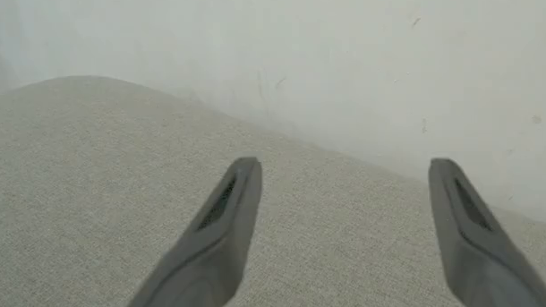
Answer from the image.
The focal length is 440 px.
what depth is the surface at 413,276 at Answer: 12.0 in, roughly.
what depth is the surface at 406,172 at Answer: 22.5 in, roughly.
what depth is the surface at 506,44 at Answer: 16.5 in, roughly.
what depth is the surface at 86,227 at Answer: 14.2 in, roughly.
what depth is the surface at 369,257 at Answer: 12.7 in, roughly.
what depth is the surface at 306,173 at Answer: 16.8 in, roughly.
